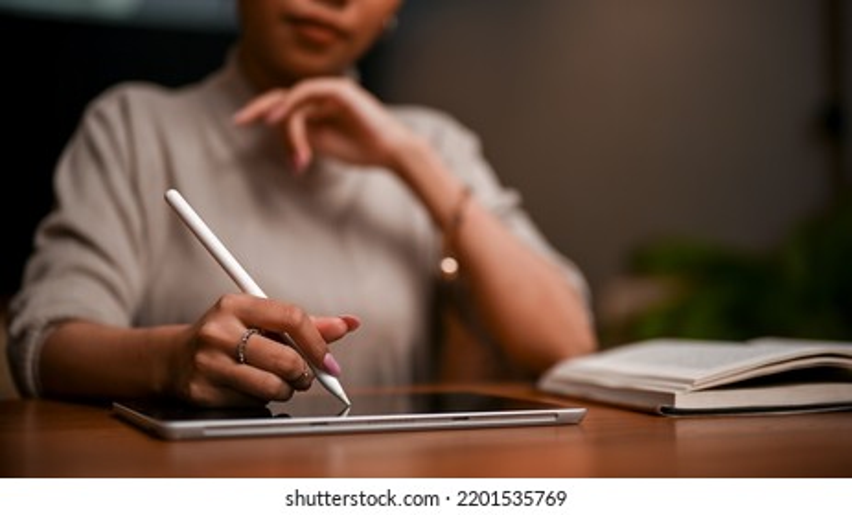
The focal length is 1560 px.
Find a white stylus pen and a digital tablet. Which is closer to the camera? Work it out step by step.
White stylus pen: at (241, 276), depth ~ 92.5 cm
Digital tablet: at (348, 418), depth ~ 82.9 cm
Compare the depths: 82.9 < 92.5
Closer to the camera: digital tablet
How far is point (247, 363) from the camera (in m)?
0.88
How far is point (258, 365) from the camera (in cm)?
87.4
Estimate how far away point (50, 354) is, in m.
1.07
